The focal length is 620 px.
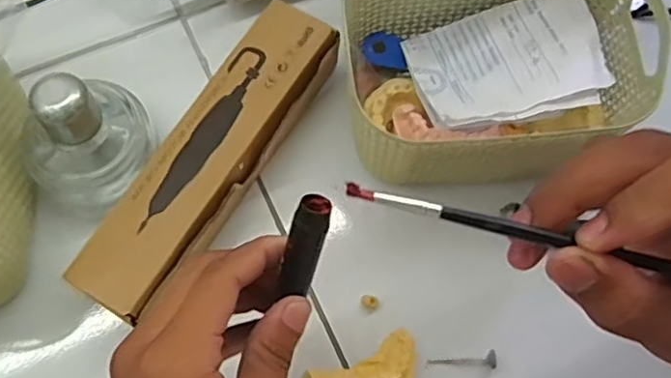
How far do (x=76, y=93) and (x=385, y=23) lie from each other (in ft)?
0.64

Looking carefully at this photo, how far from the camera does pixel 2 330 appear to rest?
1.245 feet

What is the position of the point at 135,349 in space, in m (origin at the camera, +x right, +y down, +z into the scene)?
(-0.078, 0.063, 0.236)

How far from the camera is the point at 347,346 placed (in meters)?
0.36

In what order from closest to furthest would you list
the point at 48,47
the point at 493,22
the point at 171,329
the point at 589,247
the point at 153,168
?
the point at 589,247
the point at 171,329
the point at 153,168
the point at 493,22
the point at 48,47

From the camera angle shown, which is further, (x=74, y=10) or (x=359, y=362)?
(x=74, y=10)

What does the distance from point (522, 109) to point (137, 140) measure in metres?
0.23

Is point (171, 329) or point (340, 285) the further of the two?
point (340, 285)

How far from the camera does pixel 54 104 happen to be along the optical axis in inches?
12.64

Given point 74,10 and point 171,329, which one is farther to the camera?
point 74,10

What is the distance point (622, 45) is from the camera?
14.80 inches

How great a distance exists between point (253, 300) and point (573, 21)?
0.819ft

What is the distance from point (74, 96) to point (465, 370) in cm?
26.6

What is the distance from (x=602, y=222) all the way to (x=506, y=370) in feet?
0.61

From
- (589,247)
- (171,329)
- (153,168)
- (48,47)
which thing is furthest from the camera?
(48,47)

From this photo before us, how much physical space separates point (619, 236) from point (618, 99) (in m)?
0.21

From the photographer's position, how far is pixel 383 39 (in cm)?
41.6

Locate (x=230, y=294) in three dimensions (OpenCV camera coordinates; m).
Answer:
(-0.042, 0.043, 0.245)

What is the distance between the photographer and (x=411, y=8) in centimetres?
40.4

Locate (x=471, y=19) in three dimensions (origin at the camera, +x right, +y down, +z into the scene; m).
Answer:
(0.085, -0.104, 0.397)

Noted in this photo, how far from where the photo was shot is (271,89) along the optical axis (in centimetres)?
37.4

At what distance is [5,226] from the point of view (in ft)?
1.08

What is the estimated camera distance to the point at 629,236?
0.19 meters
